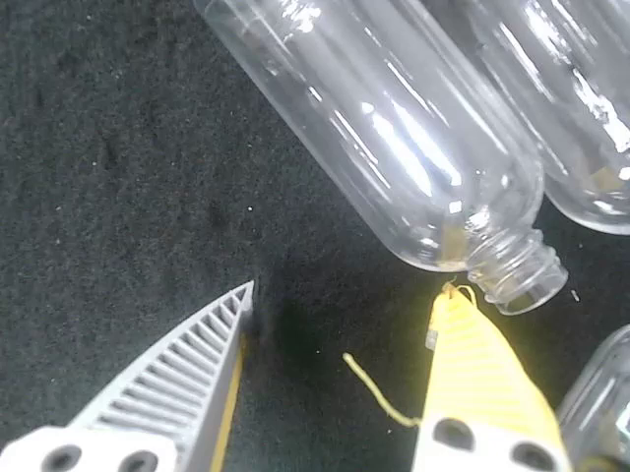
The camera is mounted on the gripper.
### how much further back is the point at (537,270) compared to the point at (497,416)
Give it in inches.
approx. 1 inch

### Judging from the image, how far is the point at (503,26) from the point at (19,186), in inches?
approx. 6 inches

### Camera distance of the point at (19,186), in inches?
approx. 6 inches

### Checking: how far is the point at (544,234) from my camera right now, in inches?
approx. 5 inches

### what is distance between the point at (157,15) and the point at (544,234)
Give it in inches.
approx. 6 inches

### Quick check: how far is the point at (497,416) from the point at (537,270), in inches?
approx. 2 inches

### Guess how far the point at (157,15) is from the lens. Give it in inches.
approx. 6 inches

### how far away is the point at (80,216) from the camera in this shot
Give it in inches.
approx. 6 inches

